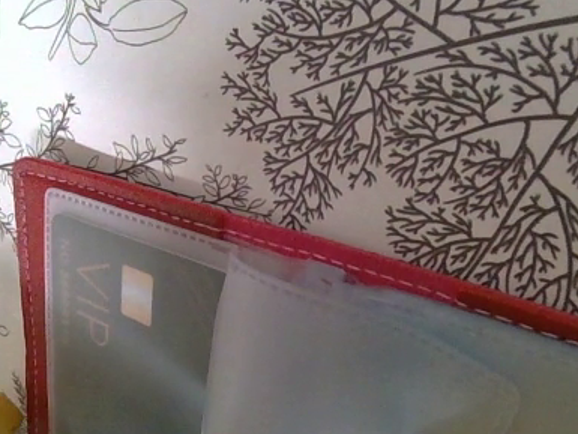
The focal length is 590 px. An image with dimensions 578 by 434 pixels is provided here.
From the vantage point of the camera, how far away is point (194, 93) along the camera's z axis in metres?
0.107

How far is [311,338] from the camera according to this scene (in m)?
0.093

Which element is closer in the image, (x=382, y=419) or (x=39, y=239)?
(x=382, y=419)

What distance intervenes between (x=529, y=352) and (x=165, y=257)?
6.3 centimetres

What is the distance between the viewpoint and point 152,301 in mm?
113

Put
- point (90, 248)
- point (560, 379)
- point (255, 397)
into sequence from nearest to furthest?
point (560, 379)
point (255, 397)
point (90, 248)

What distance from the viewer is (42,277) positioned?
0.132m

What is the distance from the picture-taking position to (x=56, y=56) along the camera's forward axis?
127 millimetres

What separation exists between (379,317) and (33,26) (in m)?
0.099

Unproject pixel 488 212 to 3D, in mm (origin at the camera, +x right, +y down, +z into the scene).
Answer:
(28, -1, 82)

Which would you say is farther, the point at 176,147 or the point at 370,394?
the point at 176,147

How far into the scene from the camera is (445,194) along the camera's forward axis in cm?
8.5

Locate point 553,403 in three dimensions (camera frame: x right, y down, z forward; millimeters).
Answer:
(36, 25, 79)

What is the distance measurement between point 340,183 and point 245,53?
2.8 cm

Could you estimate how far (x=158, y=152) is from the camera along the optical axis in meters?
0.115

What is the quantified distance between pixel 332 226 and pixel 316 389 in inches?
1.06

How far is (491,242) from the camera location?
0.271 ft
